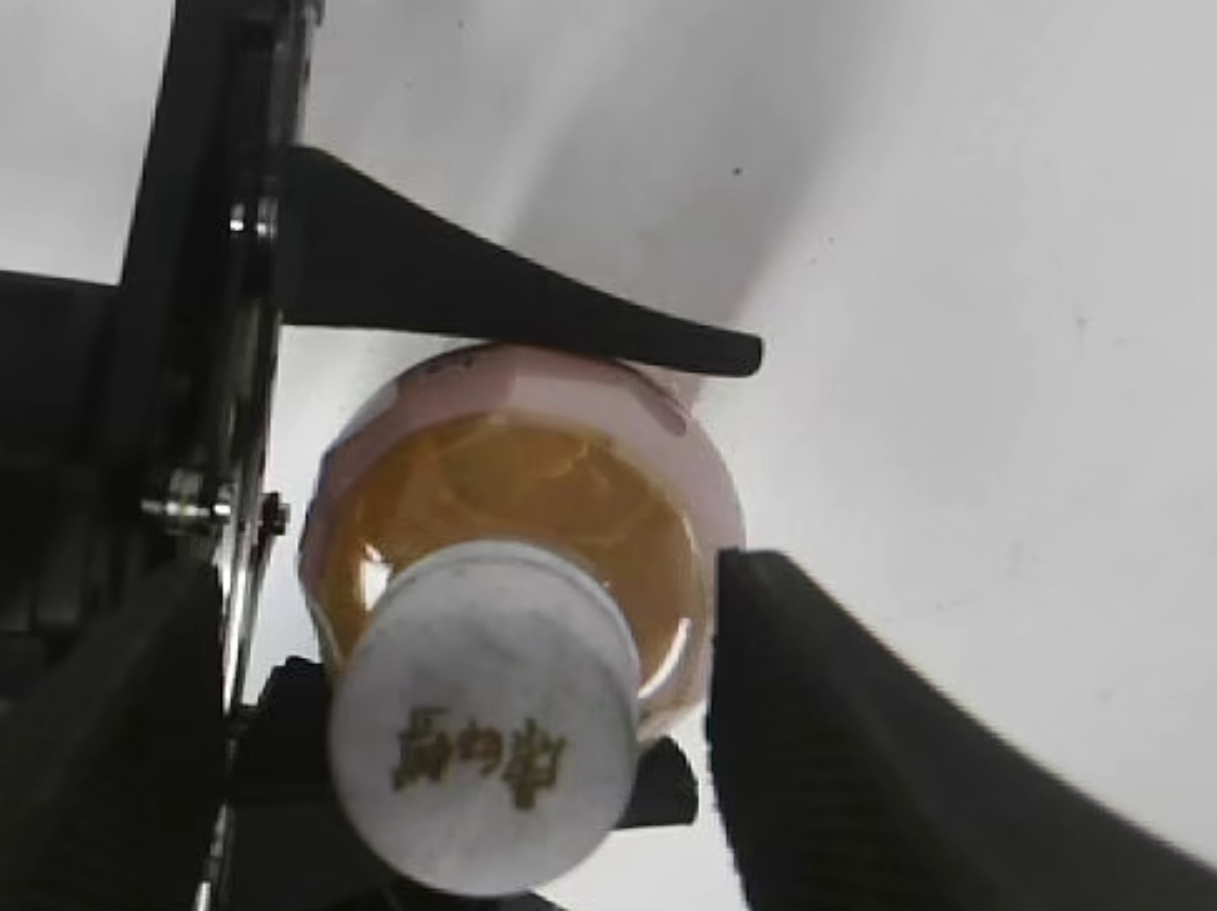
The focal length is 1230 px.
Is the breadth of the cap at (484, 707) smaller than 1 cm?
No.
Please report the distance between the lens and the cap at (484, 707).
4.5 in.
